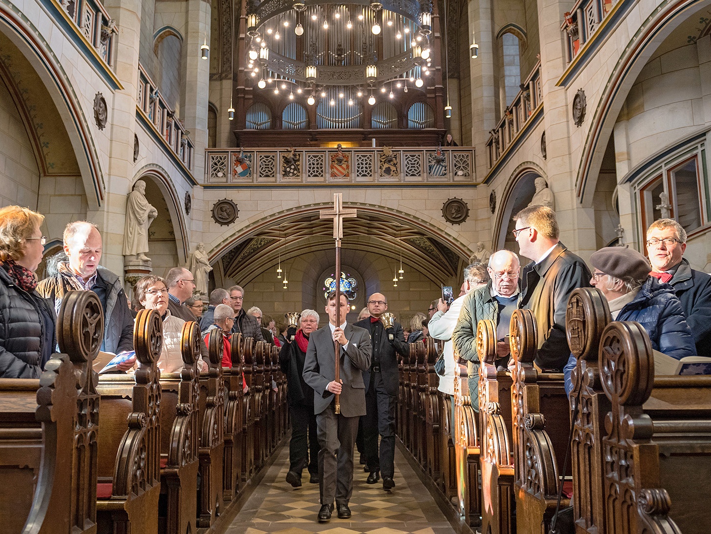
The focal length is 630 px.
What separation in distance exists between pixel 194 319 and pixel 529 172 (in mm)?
6692

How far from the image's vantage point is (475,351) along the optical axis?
3.37 m

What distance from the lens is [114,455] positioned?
259 cm

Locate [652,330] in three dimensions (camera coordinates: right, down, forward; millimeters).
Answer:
(1101, 235, 2374)

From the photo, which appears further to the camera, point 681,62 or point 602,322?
point 681,62

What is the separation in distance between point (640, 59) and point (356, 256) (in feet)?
46.3

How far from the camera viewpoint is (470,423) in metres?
3.33

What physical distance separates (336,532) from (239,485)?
1046mm

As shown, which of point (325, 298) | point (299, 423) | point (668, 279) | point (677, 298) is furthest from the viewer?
point (325, 298)

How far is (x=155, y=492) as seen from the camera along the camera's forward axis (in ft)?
8.27

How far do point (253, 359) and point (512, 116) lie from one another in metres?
7.42

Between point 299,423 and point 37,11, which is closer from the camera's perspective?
point 299,423

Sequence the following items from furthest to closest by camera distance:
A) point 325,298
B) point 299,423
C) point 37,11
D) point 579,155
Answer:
point 325,298 > point 579,155 > point 37,11 > point 299,423

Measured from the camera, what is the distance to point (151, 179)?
34.9 ft

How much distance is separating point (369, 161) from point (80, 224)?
10.4 meters

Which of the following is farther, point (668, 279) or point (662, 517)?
point (668, 279)

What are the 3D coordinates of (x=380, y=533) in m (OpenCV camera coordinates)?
(0.15, 1.60, 3.81)

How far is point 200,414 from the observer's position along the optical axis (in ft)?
11.6

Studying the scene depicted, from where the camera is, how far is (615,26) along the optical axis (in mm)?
6855

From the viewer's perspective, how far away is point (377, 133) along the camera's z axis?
17.0m

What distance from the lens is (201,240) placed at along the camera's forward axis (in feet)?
42.2

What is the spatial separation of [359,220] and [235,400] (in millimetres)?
11733

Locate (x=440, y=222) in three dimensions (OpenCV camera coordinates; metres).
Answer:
(1.74, -0.90, 12.99)
